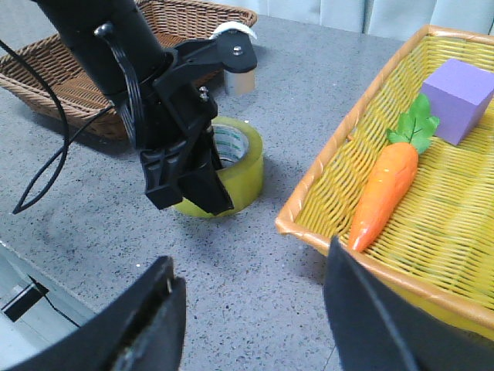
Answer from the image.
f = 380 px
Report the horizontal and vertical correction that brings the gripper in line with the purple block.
21.7 cm to the right and 1.6 cm up

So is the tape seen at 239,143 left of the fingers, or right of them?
left

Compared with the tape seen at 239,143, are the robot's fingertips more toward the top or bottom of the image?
bottom

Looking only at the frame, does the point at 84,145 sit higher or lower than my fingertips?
higher

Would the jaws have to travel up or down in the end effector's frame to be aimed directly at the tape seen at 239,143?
down

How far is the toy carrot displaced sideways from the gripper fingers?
13.1 cm to the right

